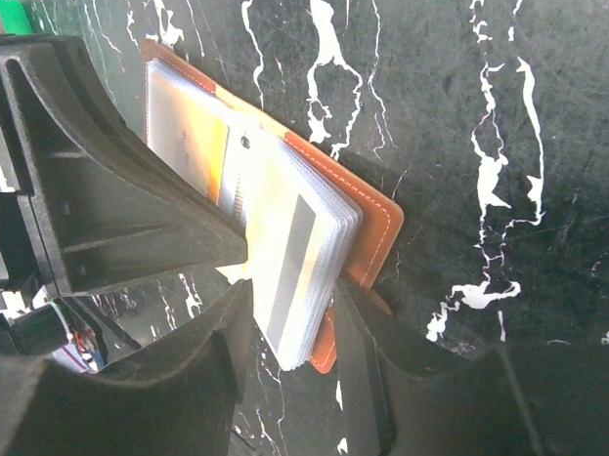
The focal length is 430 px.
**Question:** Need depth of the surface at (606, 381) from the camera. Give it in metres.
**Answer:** It's about 0.032 metres away.

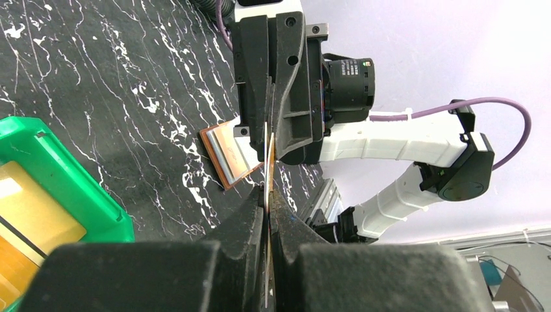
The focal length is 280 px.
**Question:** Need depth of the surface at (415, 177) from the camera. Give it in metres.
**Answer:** It's about 0.457 metres away.

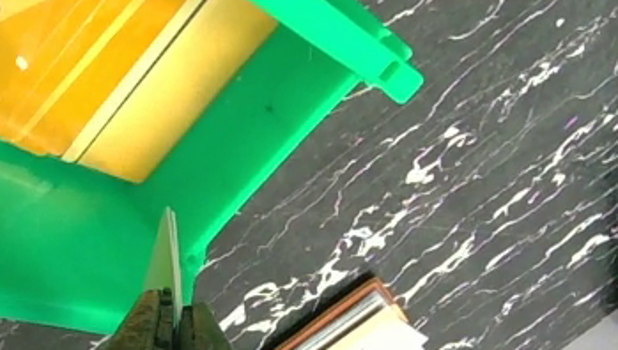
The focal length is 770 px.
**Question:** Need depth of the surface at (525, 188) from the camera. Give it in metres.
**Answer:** It's about 0.527 metres away.

